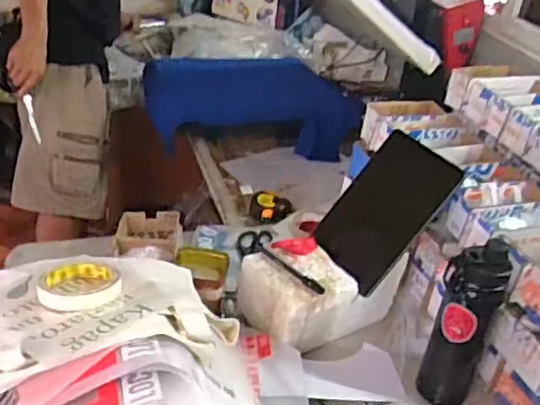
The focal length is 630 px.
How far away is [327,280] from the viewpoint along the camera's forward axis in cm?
97.5

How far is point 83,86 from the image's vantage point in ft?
5.264

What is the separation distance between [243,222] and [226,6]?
56.60 inches

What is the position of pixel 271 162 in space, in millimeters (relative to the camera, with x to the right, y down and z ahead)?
(3, -99, 1563)

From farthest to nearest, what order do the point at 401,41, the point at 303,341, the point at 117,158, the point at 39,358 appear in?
the point at 117,158, the point at 401,41, the point at 303,341, the point at 39,358

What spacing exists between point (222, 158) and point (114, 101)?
82.4 cm

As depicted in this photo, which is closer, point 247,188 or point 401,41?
point 247,188

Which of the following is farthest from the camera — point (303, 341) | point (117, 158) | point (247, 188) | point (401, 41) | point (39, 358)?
point (117, 158)

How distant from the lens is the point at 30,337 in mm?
659

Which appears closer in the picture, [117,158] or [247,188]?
[247,188]

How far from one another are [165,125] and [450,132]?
28.22 inches

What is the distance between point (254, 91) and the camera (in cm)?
173.0

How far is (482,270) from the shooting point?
0.840 meters

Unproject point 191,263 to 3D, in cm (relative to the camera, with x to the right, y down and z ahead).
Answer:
(-13.2, 10.2, 106.0)

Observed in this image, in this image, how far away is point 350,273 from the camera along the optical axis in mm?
1011

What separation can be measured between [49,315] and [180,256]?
0.359 m

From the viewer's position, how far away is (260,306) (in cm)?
100.4

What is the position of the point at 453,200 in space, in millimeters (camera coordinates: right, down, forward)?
(302, -3, 1045)

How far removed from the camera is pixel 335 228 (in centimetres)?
103.3

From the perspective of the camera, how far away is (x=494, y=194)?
41.52 inches

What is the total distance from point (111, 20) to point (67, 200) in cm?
48.9

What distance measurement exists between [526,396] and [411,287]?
298mm

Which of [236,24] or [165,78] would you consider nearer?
[165,78]
